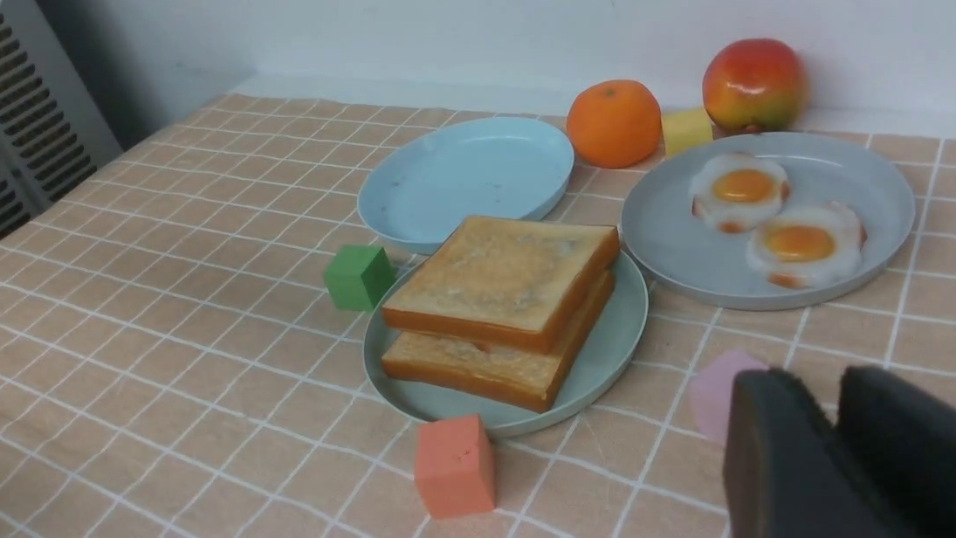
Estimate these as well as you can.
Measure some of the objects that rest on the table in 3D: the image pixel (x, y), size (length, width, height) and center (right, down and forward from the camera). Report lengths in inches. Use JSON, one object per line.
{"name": "pink block", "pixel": [454, 476], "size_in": [1.5, 1.4, 1.4], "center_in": [-0.4, 4.2, 16.7]}

